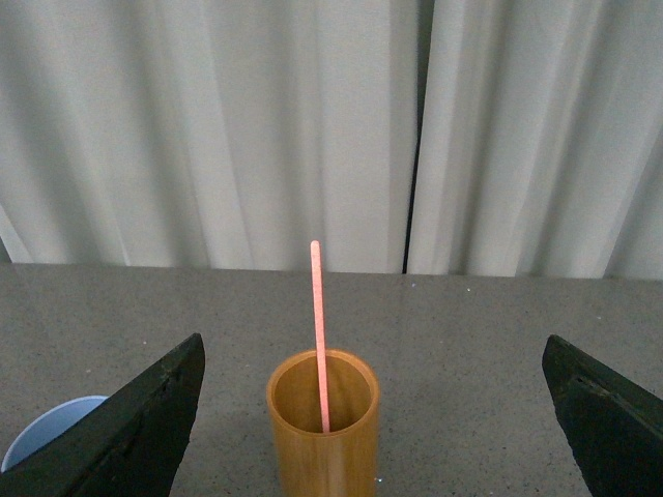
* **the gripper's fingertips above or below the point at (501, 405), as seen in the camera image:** above
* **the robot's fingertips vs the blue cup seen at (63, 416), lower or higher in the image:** higher
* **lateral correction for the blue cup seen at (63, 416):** left: 20.1 cm
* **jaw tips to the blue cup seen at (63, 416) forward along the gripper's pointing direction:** 11.8 cm
